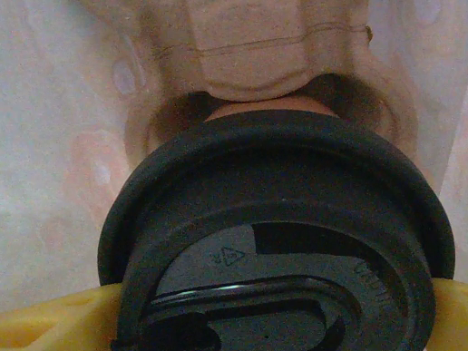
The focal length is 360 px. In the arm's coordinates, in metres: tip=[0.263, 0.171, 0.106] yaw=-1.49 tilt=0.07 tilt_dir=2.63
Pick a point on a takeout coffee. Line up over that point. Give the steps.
Takeout coffee: at (274, 252)
Going straight down, the gripper lands at: (279, 295)
Offset right in the picture ~ -0.001 m
Offset up in the picture ~ 0.023 m
Picture right, in the arm's axes = (cos(yaw), sin(yaw)) = (cos(-1.49), sin(-1.49)) = (0.081, -0.997)
Picture up, in the arm's axes = (-sin(yaw), cos(yaw)) = (0.997, 0.081)
Move = offset right * picture right + offset up * picture up = -0.001 * (0.081, -0.997) + 0.023 * (0.997, 0.081) = (0.023, 0.003) m
New position = tip + move = (0.263, 0.171) + (0.023, 0.003) = (0.286, 0.174) m
Distance to move = sqrt(0.023**2 + 0.003**2) = 0.023 m
Lined up already (within 0.02 m)? 0.023 >= 0.02, so no
